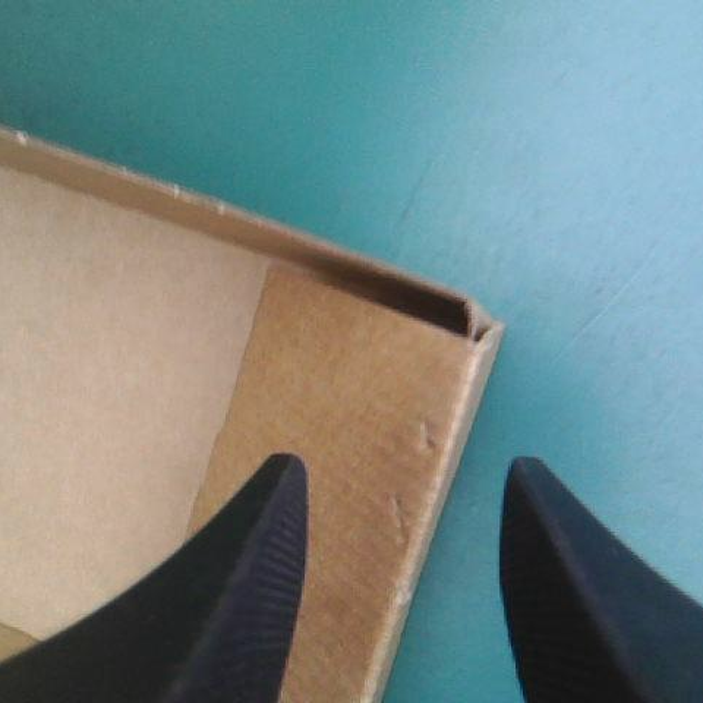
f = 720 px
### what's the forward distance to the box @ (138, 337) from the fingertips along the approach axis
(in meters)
0.168

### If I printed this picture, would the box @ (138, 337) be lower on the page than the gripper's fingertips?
no

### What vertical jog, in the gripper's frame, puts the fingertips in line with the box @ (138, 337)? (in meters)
0.038 down

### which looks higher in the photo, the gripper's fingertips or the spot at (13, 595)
the gripper's fingertips

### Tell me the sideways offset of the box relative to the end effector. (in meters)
0.106 to the left

